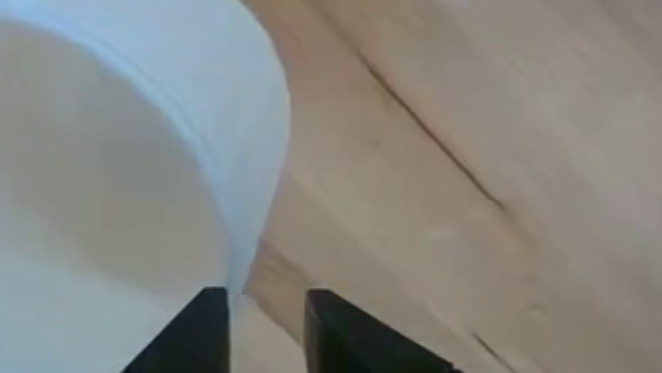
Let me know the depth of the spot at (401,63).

about 178 millimeters

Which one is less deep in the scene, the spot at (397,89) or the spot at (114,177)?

the spot at (114,177)

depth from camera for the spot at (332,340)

about 92 millimeters

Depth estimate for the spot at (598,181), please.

about 188 millimeters

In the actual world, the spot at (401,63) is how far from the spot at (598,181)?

about 63 millimeters

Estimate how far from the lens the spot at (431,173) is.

about 191 millimeters

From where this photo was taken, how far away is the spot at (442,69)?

about 178 millimeters

